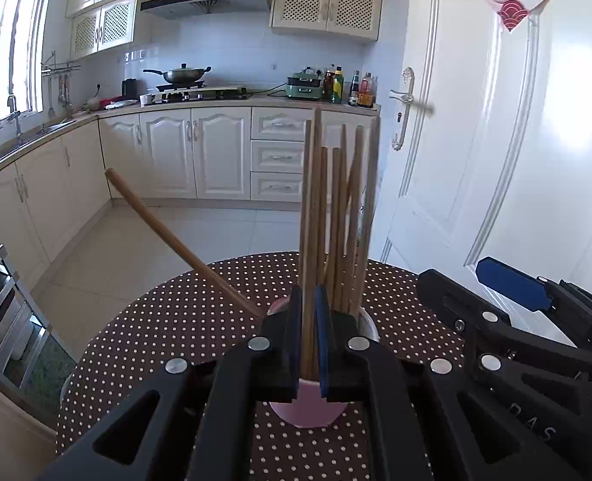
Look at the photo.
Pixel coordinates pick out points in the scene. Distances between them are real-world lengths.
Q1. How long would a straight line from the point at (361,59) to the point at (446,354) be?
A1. 2.061 m

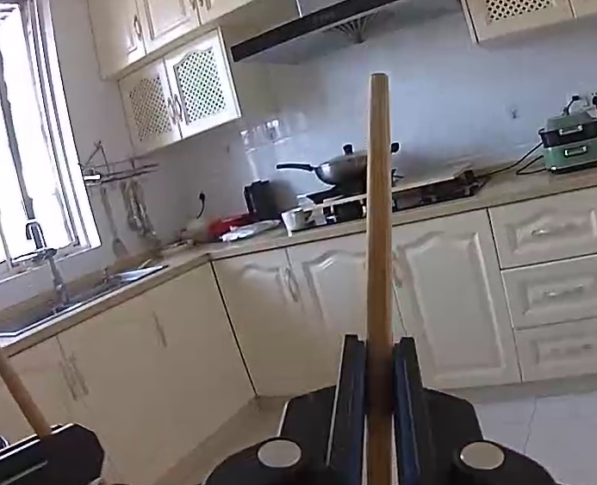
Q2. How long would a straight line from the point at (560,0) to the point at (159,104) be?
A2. 1.839 m

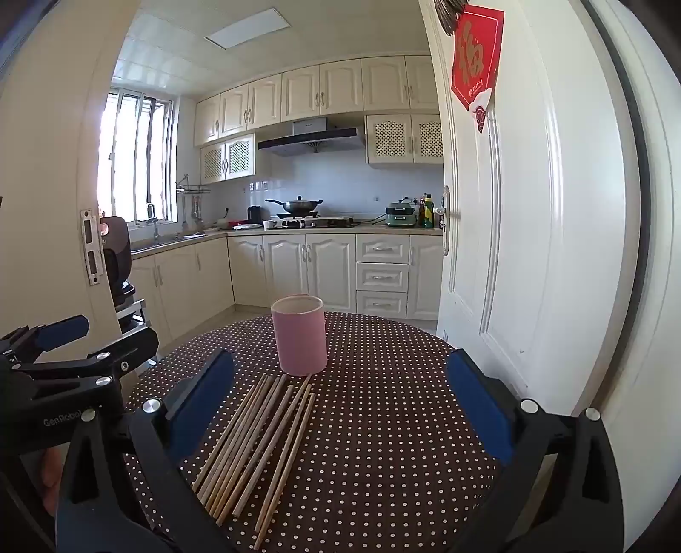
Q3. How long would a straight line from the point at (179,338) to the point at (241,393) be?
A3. 1.691 m

